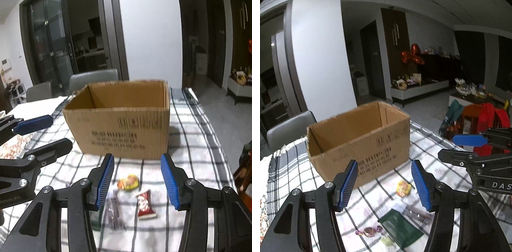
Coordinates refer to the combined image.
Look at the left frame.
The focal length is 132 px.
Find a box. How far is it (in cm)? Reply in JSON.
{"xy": [122, 123], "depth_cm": 25.1}
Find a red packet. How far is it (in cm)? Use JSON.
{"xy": [145, 204], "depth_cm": 21.1}
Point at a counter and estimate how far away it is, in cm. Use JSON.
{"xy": [197, 136], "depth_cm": 36.3}
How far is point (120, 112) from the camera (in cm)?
23.5
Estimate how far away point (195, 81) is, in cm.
272.7
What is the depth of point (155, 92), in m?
0.355
